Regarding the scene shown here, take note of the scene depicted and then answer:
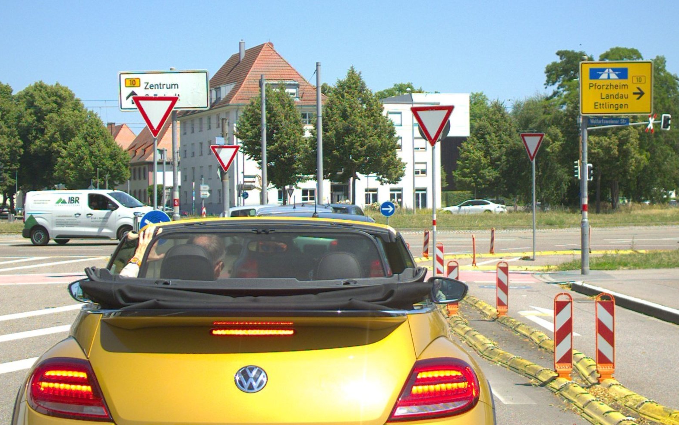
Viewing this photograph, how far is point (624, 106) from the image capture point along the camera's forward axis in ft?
100

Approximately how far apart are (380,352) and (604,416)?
18.2ft

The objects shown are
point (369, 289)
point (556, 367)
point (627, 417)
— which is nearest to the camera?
point (369, 289)

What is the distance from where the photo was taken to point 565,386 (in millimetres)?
12060

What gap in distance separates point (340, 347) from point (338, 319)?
0.51 feet

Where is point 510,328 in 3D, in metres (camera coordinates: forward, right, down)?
(18.32, 2.12, 1.43)

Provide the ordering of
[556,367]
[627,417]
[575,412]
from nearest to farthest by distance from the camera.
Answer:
[627,417] < [575,412] < [556,367]

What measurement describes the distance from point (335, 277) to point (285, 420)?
4.68 ft

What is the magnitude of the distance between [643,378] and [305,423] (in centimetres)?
872

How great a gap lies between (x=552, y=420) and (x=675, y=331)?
7.94 meters

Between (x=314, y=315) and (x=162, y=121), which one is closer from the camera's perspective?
(x=314, y=315)

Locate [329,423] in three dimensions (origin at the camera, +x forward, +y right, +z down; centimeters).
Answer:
(491, -3, 70)

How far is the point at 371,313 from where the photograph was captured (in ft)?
17.3

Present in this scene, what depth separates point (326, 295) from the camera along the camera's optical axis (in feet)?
17.5

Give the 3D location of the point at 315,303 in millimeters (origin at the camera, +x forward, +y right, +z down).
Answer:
(5367, -88, 328)

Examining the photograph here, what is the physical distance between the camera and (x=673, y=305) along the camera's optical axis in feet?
67.5

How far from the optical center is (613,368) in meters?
12.2

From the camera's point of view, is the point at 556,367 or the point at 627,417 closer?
the point at 627,417

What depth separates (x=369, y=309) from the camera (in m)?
5.33

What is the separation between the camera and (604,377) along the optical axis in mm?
12506

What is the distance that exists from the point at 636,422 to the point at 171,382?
5.70 metres

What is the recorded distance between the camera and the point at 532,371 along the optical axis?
510 inches

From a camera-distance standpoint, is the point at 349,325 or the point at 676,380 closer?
the point at 349,325
